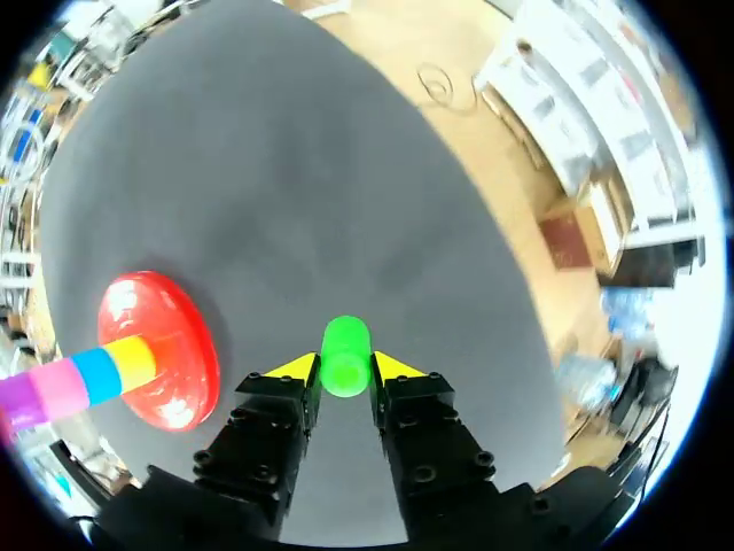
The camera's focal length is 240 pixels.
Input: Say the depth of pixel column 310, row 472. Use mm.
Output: 189 mm
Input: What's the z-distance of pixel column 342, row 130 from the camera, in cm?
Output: 18.9 cm
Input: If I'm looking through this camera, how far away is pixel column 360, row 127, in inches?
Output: 7.4 in
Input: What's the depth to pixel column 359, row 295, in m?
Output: 0.191 m
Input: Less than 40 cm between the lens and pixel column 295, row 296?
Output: Yes
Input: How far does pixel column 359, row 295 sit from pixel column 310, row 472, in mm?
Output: 204 mm
